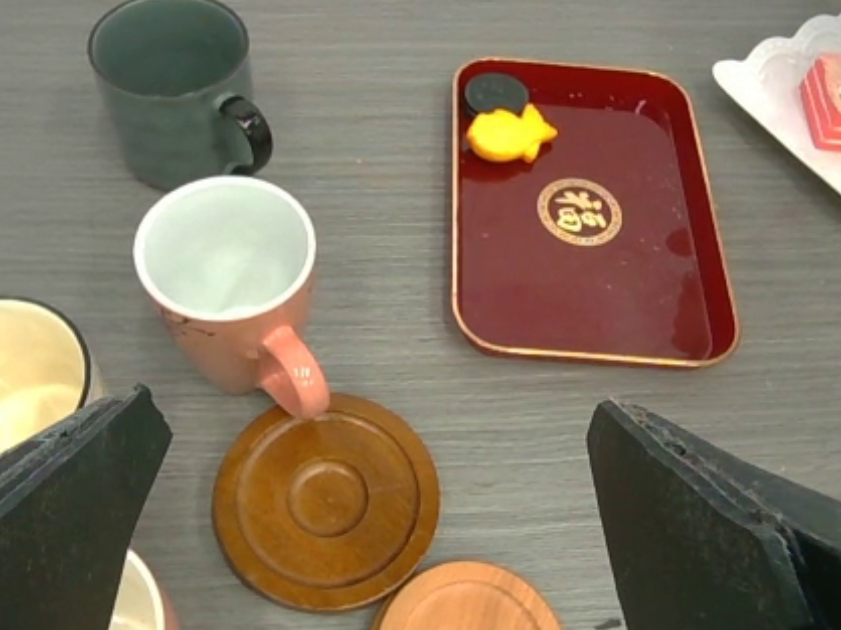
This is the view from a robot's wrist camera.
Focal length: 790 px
**A scanner reads this picture one horizontal line at a time, beginning with the top line. Which of the dark mug at (167,53) or the pink mug at (224,248) does it reach first? Format: JSON**
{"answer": "the dark mug"}

**From the viewpoint of someone looking out from the camera, is the pink mug at (224,248) on their right or left? Format: JSON**
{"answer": "left"}

